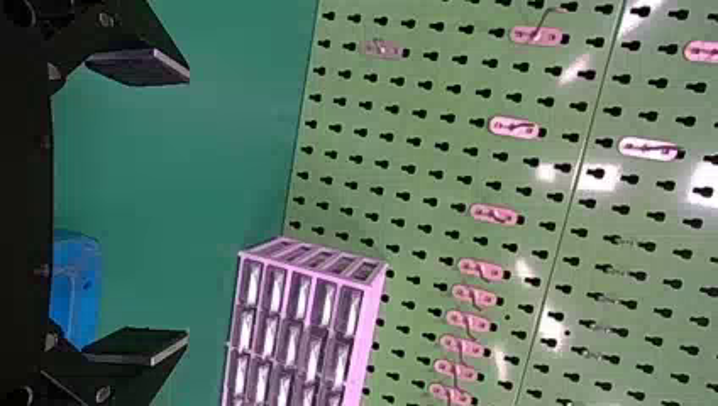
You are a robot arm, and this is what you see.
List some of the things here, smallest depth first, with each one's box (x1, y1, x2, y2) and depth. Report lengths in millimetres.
- blue plastic bin: [49, 230, 102, 348]; 213 mm
- pink storage rack: [222, 237, 388, 406]; 565 mm
- pink pegboard hook: [618, 137, 681, 162]; 571 mm
- pink pegboard hook: [510, 27, 564, 47]; 583 mm
- green metal pegboard: [518, 0, 718, 406]; 595 mm
- pink pegboard hook: [488, 115, 540, 139]; 607 mm
- pink pegboard hook: [471, 203, 518, 227]; 628 mm
- green metal pegboard: [286, 0, 621, 406]; 641 mm
- pink pegboard hook: [459, 259, 506, 283]; 649 mm
- pink pegboard hook: [452, 284, 500, 308]; 649 mm
- pink pegboard hook: [362, 39, 408, 61]; 652 mm
- pink pegboard hook: [447, 310, 496, 333]; 658 mm
- pink pegboard hook: [440, 335, 491, 359]; 671 mm
- pink pegboard hook: [434, 360, 479, 382]; 672 mm

